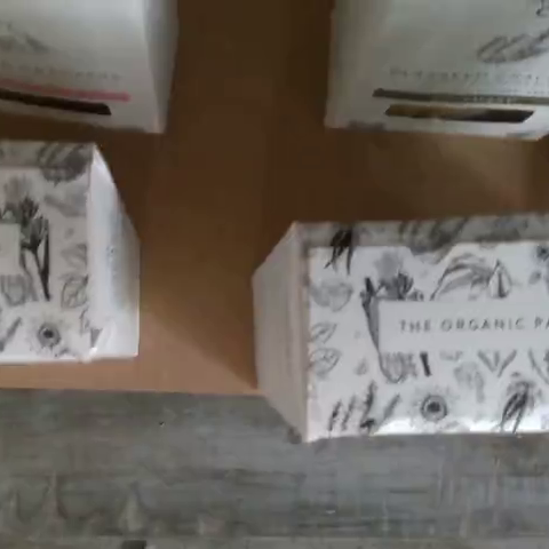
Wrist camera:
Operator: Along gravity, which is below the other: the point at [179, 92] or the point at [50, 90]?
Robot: the point at [179, 92]
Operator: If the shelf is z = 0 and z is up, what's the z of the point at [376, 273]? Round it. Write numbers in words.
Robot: nineteen centimetres
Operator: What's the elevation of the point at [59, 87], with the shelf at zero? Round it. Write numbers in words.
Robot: six centimetres
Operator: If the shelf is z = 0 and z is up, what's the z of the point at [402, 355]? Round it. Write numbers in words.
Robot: nineteen centimetres
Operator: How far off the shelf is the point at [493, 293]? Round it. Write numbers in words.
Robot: nineteen centimetres
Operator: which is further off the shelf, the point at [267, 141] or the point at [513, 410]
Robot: the point at [513, 410]
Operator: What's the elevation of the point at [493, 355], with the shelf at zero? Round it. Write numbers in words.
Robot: nineteen centimetres
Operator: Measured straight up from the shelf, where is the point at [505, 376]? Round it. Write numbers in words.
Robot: nineteen centimetres
